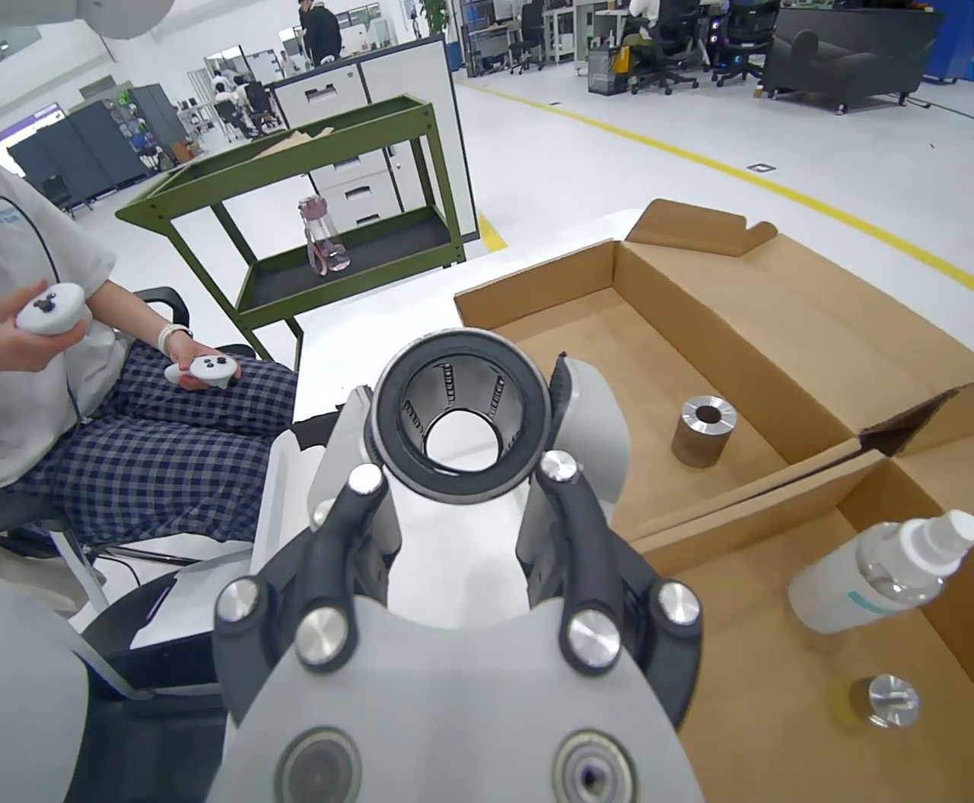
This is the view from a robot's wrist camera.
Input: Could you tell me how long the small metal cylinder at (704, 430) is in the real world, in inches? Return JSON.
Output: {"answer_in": 2.4}
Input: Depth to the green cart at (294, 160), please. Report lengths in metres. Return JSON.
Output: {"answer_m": 0.771}
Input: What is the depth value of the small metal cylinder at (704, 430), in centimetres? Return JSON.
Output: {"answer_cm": 26.6}
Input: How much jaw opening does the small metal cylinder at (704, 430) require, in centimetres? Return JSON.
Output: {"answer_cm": 3.8}
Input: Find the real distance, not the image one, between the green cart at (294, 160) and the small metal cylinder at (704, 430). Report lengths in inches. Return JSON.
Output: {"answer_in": 36.0}
